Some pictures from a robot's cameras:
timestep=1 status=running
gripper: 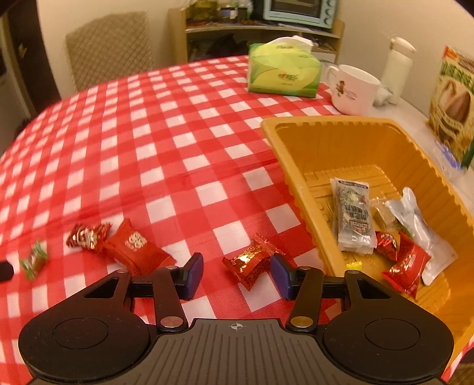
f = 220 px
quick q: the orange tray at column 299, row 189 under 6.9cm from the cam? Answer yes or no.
no
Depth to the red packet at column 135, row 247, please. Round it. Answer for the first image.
The picture puts the red packet at column 135, row 247 at a depth of 17cm.
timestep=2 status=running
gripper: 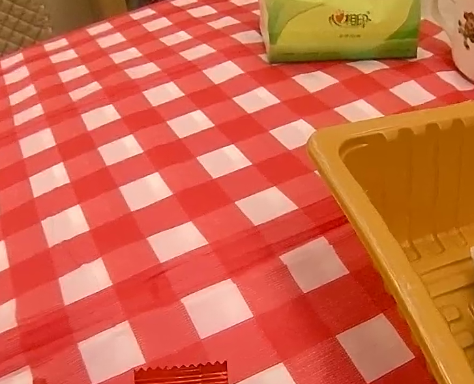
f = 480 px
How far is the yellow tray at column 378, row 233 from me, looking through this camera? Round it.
The range from the camera to the yellow tray at column 378, row 233 is 17cm.
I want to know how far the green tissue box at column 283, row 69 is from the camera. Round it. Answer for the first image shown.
The green tissue box at column 283, row 69 sits 34cm from the camera.
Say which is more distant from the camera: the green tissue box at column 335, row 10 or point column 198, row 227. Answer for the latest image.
Of the pair the green tissue box at column 335, row 10 and point column 198, row 227, the one farther out is the green tissue box at column 335, row 10.
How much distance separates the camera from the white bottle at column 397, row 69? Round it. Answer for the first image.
The white bottle at column 397, row 69 sits 37cm from the camera.
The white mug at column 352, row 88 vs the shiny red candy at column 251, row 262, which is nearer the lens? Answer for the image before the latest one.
When the white mug at column 352, row 88 and the shiny red candy at column 251, row 262 are compared by distance to the camera, the closer is the shiny red candy.
